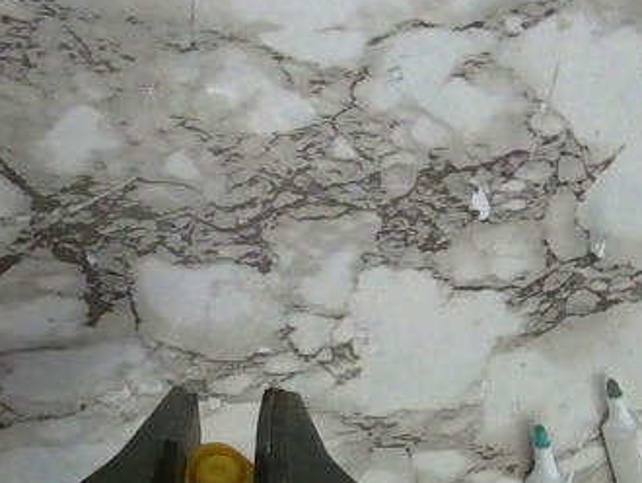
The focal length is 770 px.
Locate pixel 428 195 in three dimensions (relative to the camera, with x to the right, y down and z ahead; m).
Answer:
(0.028, -0.012, 0.203)

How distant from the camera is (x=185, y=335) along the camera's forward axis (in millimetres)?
173

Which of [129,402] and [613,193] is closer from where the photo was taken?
[129,402]

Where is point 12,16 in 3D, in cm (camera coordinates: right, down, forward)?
(-5.7, -4.1, 14.1)

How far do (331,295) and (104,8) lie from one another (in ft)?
0.28

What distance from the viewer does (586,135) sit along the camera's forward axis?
23.2cm

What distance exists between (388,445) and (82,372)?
0.304 feet

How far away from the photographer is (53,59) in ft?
0.48

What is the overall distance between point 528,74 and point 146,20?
0.11m

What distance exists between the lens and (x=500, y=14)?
20.5 centimetres

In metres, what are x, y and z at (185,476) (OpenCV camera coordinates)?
(-0.020, 0.034, 0.108)

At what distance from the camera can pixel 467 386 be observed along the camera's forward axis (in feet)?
0.74

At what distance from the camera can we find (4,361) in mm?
151

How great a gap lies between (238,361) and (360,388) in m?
0.04

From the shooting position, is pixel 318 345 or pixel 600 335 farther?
pixel 600 335

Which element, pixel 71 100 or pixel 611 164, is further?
pixel 611 164

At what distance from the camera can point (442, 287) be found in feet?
0.70

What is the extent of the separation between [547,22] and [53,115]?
0.443ft

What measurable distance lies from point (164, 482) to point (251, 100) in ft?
0.32

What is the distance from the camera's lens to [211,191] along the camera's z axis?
0.557ft

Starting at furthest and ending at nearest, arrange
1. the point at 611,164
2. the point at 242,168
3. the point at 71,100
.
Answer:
the point at 611,164 > the point at 242,168 > the point at 71,100

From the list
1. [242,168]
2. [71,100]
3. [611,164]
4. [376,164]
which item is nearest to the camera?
[71,100]

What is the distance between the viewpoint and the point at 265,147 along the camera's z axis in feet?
0.57
